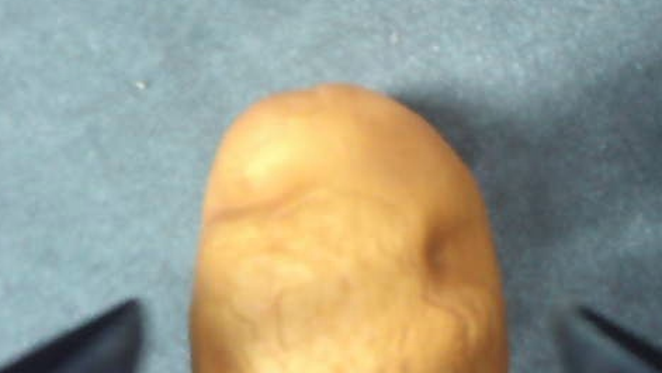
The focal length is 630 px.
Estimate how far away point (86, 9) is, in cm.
15.2
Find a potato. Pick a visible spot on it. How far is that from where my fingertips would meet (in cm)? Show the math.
Where the fingertips would meet: at (360, 313), depth ≈ 13.4 cm
Potato: at (347, 332), depth ≈ 8.9 cm
Forward = object depth − fingertip depth = 8.9 − 13.4 = -4.5 cm
Right of the fingertips ≈ -0.2 cm
Down from the fingertips ≈ -0.6 cm
Total distance = √(forward² + right² + down²) = √((-4.5)² + (-0.2)² + (-0.6)²) = 4.5 cm
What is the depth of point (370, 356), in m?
0.089
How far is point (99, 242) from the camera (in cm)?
15.6
